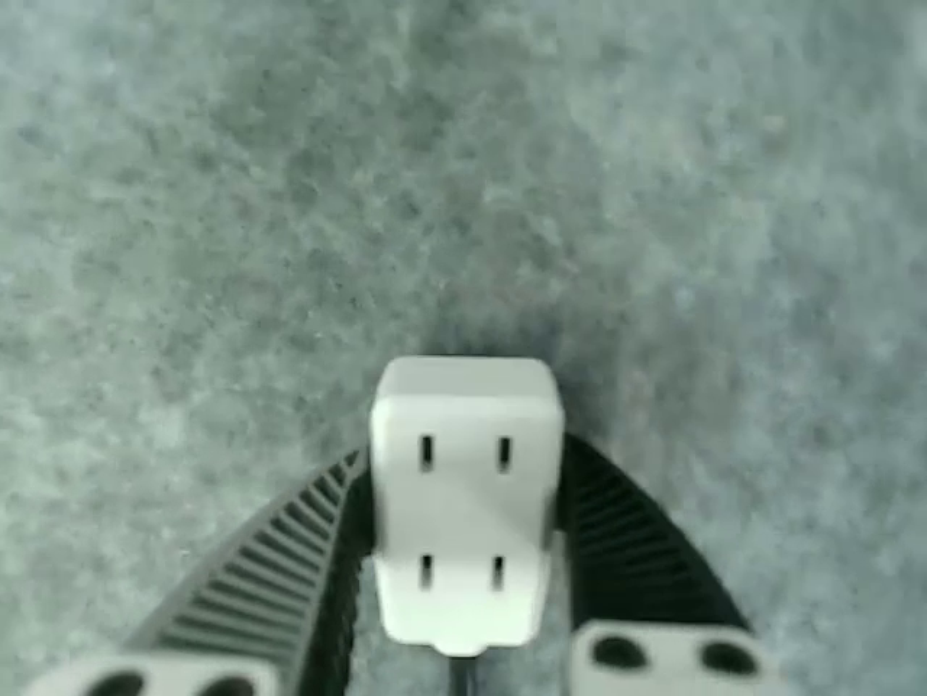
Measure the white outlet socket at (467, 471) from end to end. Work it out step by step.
Physical size ≈ 4.9 cm
Opposite edges: (467, 358), (467, 657)
Size in pixels = 657 - 358 = 299 px
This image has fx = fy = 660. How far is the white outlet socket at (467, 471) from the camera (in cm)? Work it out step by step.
Distance = focal length × physical size / size in pixels = 660 × 4.9 / 299 = 10.8 cm
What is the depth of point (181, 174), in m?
0.104
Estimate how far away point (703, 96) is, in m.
0.106
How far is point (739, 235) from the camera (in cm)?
11.3
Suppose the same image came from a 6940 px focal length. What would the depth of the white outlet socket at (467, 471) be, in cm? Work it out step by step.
Distance = focal length × physical size / size in pixels = 6940 × 4.9 / 299 = 113.7 cm
